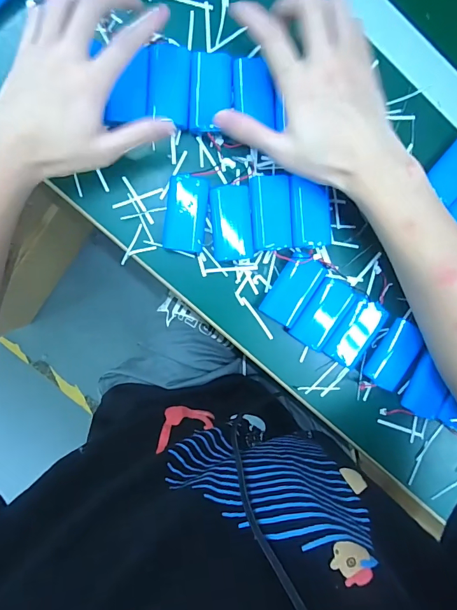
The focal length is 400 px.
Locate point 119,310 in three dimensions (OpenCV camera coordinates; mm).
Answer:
(-282, 14, 1036)

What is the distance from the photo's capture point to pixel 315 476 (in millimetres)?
340

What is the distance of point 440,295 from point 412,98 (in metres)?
0.203

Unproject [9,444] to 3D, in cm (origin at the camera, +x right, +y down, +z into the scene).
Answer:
(-55.3, 35.1, 100.5)

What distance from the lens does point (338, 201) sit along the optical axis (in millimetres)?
385

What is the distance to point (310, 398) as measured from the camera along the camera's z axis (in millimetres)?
402

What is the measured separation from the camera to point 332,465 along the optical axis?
14.36 inches

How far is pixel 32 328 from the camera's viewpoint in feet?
3.489

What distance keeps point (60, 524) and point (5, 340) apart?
0.899 meters

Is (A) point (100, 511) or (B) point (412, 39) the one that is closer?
(A) point (100, 511)

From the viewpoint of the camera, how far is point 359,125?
0.309m

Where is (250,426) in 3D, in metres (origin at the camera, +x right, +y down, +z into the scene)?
(0.026, 0.144, 0.470)

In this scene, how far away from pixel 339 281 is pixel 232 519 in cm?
22.7

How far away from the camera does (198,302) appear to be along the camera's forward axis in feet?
1.296

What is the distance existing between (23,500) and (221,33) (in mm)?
432

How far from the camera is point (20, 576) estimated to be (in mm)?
232

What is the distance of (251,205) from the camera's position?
37.0 cm

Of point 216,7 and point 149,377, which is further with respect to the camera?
point 149,377

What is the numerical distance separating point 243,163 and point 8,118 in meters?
0.196

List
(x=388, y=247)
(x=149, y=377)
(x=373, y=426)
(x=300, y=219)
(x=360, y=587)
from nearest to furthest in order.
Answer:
(x=360, y=587)
(x=388, y=247)
(x=300, y=219)
(x=373, y=426)
(x=149, y=377)

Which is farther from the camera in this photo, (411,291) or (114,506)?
(411,291)

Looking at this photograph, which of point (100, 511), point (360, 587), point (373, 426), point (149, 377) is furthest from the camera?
point (149, 377)

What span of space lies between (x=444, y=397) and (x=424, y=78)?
311mm
